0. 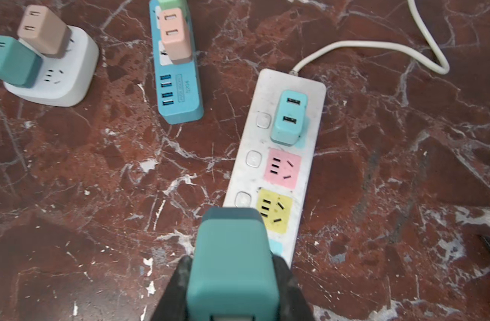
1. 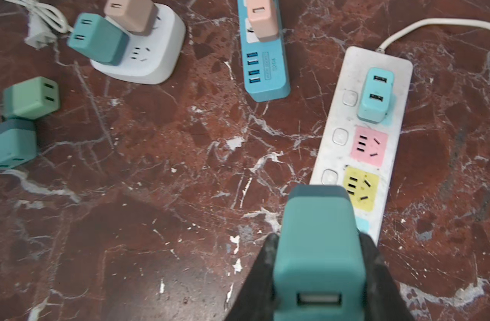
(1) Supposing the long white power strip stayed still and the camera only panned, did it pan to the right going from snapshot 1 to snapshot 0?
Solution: yes
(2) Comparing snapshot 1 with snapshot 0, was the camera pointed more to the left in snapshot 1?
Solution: yes
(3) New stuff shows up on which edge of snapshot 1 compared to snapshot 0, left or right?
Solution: left
